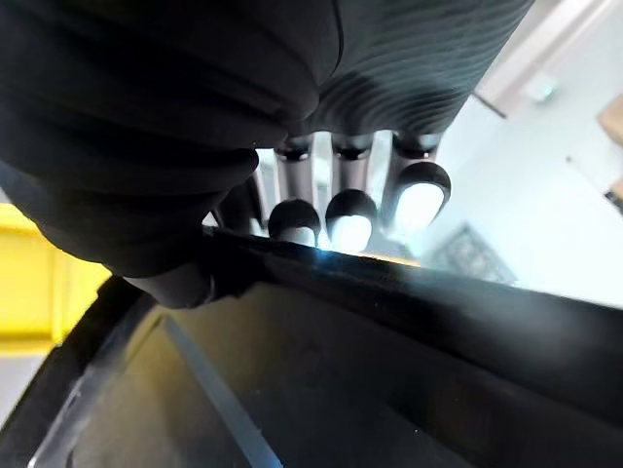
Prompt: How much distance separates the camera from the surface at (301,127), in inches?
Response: around 3.9 inches

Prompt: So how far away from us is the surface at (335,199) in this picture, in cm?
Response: around 12.8 centimetres

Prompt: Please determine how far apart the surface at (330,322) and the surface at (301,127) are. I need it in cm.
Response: around 6.4 centimetres

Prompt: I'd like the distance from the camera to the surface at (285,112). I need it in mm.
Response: around 63 millimetres

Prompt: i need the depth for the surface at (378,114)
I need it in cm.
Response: around 8.5 centimetres

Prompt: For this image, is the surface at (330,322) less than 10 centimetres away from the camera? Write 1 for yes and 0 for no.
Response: 1

